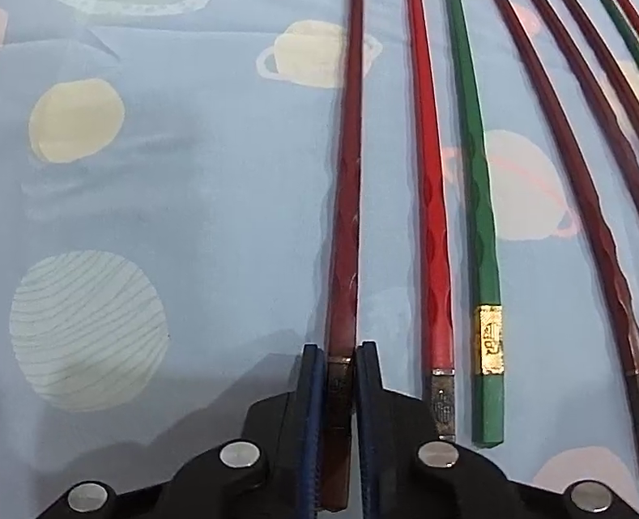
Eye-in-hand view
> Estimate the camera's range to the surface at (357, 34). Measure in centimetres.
~17.0 centimetres
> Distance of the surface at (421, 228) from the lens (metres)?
~0.147 metres
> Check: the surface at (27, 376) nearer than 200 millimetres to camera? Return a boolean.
true
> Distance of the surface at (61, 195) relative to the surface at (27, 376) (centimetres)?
~5.6 centimetres
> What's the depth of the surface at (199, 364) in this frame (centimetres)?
~12.8 centimetres
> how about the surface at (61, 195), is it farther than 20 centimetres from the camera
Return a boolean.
false
